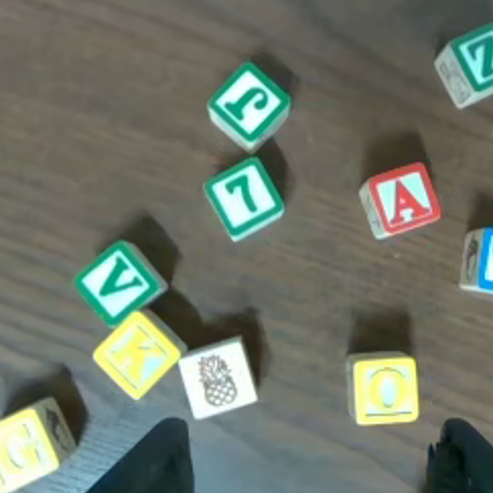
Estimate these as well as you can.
<question>If the photo were rotated 360 degrees, which side would the yellow-faced cube seen at (380, 376) end up on, left or right?
[1] right
[2] left</question>
<answer>1</answer>
<question>To find the pineapple-picture cube seen at (218, 386) in the image after spotting the yellow-faced cube seen at (380, 376), should I look left or right?
[1] right
[2] left</question>
<answer>2</answer>
